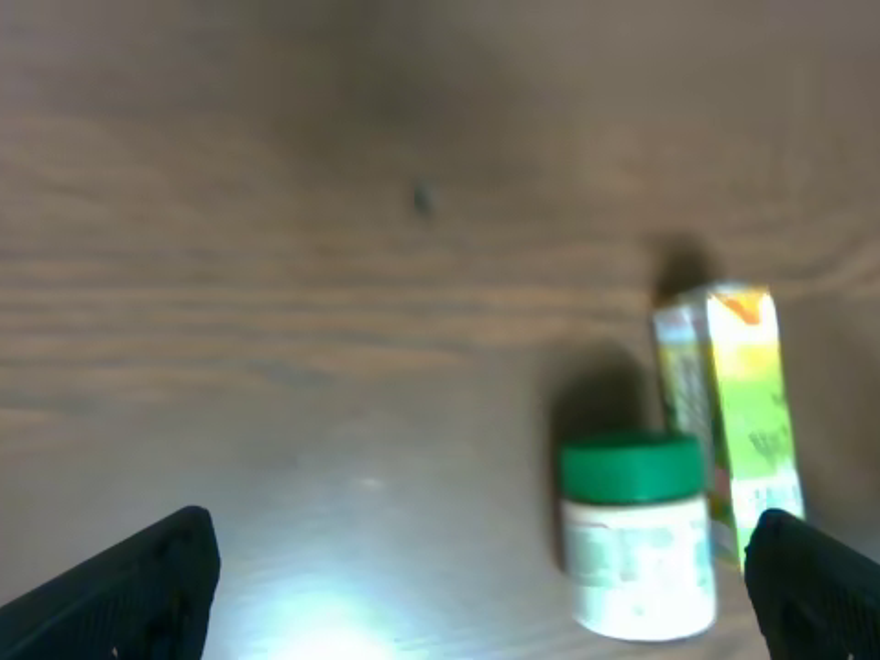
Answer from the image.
Question: How far are the gripper fingertips from the jar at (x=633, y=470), in cm? Roughly is fine.
Answer: 18

